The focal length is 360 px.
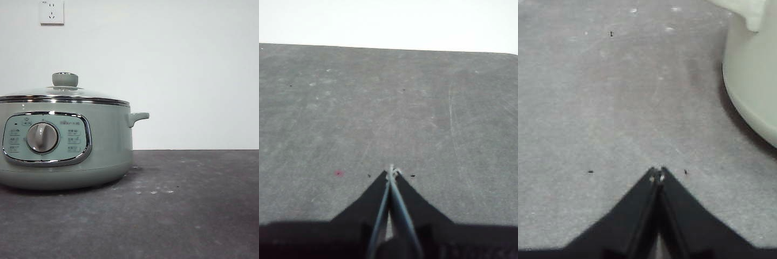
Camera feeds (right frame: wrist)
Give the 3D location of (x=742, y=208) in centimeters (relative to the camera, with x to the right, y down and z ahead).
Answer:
(6.5, 5.4, 24.7)

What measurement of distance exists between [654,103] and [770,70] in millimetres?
130

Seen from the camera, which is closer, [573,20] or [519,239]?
[519,239]

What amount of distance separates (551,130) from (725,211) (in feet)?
0.534

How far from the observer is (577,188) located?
0.264 meters

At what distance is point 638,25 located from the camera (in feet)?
1.599

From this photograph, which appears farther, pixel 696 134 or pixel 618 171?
pixel 696 134

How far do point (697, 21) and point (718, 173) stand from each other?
0.289m

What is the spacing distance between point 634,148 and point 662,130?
33 millimetres

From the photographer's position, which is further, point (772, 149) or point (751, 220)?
point (772, 149)

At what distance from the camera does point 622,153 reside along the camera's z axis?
29.1 cm

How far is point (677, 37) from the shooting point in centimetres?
45.5

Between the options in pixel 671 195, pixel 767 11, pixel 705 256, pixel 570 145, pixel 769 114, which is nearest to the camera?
pixel 705 256

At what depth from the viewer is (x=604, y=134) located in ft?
1.016

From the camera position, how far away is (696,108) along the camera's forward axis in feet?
1.103

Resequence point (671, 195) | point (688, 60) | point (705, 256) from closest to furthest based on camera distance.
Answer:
1. point (705, 256)
2. point (671, 195)
3. point (688, 60)

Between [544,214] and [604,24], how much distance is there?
0.317 metres

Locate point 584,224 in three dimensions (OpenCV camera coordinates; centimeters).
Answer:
(-4.1, 6.2, 24.1)

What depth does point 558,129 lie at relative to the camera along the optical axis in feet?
1.039

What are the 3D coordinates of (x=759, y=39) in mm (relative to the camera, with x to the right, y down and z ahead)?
(76, -61, 240)

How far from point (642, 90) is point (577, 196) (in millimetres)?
140

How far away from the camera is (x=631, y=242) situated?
0.082m

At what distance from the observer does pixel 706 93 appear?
1.159 ft
